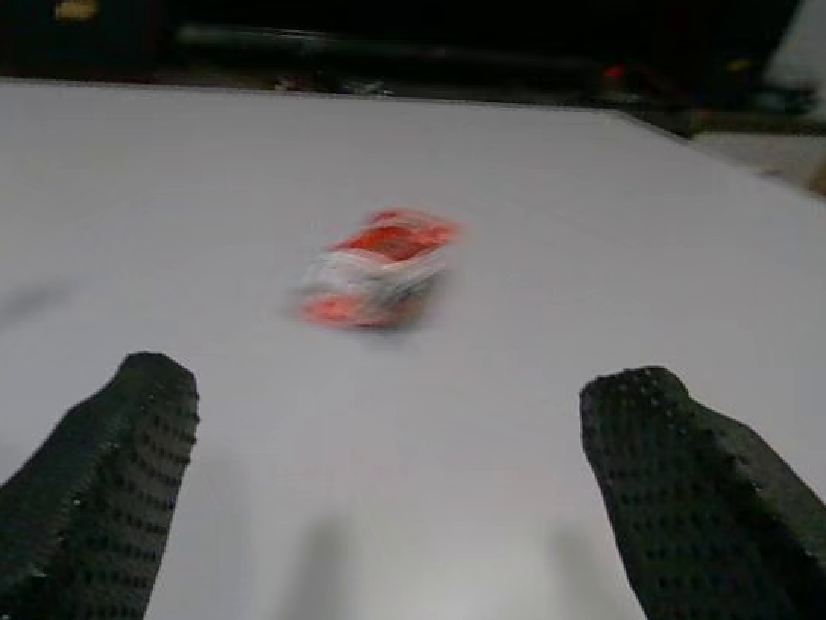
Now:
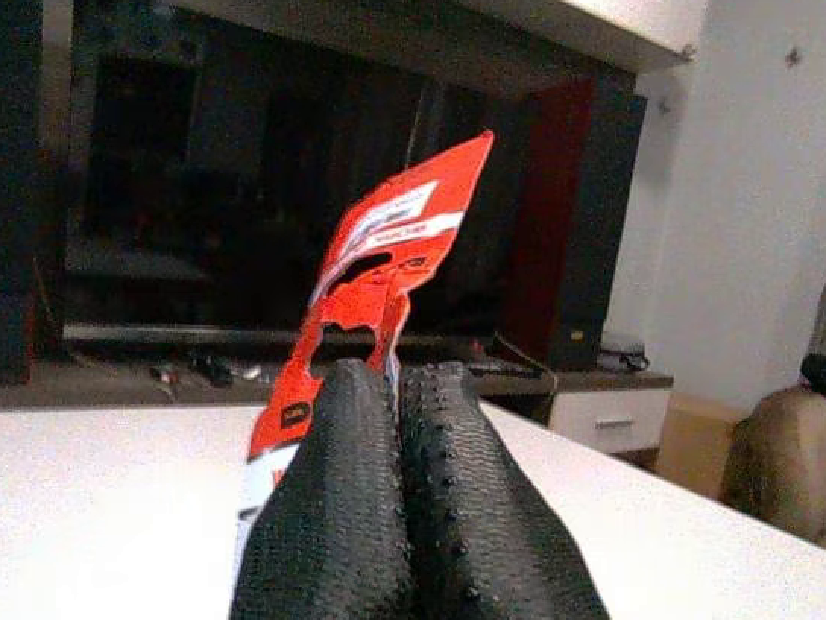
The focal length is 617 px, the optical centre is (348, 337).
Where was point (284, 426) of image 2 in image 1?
moved
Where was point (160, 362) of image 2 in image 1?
[277, 70]
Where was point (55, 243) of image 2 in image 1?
out of view
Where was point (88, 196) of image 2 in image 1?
out of view
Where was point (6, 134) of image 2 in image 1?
out of view
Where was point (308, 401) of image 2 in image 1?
moved
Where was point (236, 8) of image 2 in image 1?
out of view
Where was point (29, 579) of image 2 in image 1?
[206, 204]
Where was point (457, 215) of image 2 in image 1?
out of view
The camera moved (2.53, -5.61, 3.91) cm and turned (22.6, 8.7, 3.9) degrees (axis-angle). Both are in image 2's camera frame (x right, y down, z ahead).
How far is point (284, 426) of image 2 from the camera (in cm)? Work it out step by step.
Same point in image 1: it moved, so can't triangulate
Depth by eye ≈ 13.6 cm
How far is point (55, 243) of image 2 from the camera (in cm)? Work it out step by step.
Same point in image 1: out of view, so can't triangulate
Depth by eye ≈ 105.5 cm
